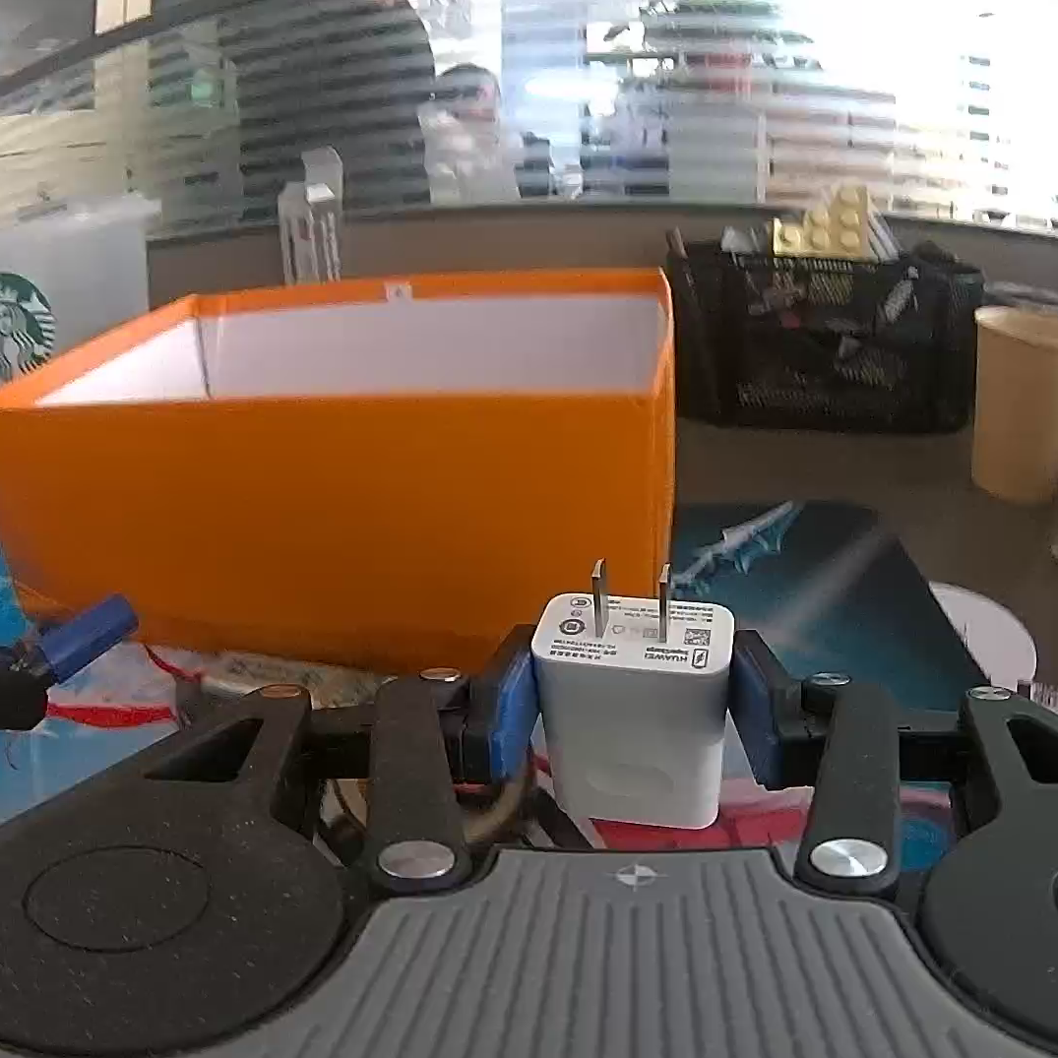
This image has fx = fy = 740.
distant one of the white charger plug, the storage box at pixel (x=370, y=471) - the storage box
